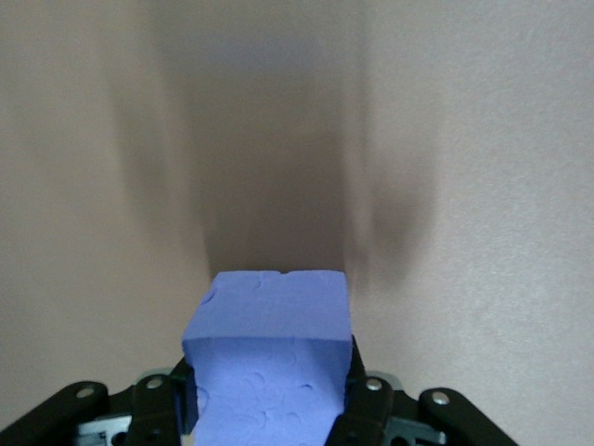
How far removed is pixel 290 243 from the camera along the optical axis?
170 mm

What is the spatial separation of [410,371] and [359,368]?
0.059 meters

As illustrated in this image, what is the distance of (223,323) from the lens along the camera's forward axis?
127 millimetres

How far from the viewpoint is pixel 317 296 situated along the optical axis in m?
0.140

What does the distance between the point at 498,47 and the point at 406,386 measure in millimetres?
151

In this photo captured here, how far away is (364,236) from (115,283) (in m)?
0.148

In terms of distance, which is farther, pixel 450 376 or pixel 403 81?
pixel 450 376

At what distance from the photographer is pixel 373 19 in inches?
5.24

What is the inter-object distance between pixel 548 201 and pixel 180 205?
16.1 centimetres

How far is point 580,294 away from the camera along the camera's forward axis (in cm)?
14.2

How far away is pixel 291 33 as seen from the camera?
142 mm

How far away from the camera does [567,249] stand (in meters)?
0.139

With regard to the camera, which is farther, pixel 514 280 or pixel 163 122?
pixel 163 122

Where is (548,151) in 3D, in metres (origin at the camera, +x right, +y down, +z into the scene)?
(0.091, -0.028, 0.131)

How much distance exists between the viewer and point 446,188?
14.4cm

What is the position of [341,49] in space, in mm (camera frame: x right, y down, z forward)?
(16, -69, 139)

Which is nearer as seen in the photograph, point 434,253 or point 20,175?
point 434,253

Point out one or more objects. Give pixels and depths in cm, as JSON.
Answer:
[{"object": "purple block", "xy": [269, 367], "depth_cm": 12.3}]
